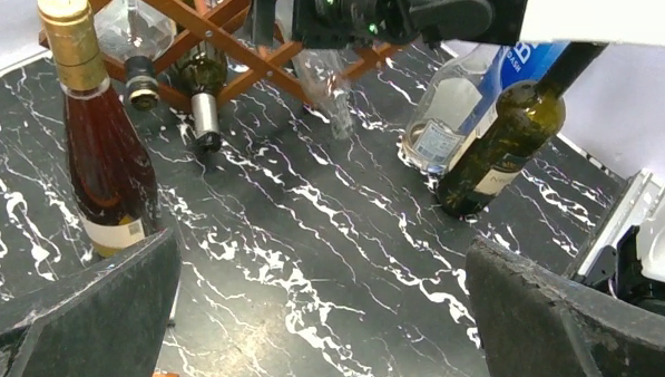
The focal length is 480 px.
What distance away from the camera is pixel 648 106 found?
72.2 centimetres

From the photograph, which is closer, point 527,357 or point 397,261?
point 527,357

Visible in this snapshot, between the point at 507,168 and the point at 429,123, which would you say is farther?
the point at 429,123

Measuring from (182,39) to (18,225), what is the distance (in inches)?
10.71

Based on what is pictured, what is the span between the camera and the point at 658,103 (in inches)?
27.93

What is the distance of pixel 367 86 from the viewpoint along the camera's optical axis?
751 mm

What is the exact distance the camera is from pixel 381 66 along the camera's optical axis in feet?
2.557

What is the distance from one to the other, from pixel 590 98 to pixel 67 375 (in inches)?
33.31

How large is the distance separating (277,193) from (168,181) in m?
0.135

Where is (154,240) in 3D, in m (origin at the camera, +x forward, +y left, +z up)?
(0.132, 0.049, -0.014)

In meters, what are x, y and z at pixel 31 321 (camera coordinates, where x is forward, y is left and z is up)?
(0.077, 0.049, -0.021)

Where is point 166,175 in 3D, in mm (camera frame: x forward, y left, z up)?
(593, 205, 16)

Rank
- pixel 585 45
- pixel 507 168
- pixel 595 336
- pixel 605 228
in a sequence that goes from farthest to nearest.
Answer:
pixel 605 228 → pixel 507 168 → pixel 585 45 → pixel 595 336

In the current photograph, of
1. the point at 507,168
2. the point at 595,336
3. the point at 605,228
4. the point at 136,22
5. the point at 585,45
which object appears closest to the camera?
the point at 595,336

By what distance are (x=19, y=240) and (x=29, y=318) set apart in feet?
1.709

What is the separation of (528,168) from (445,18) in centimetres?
47.0

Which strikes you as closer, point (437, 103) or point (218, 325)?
point (218, 325)

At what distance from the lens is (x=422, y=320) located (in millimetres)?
569

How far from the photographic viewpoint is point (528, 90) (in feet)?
1.651

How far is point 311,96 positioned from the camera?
0.616 metres

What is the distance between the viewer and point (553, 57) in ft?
1.897

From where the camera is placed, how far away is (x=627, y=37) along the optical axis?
0.995 feet

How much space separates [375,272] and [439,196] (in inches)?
5.91
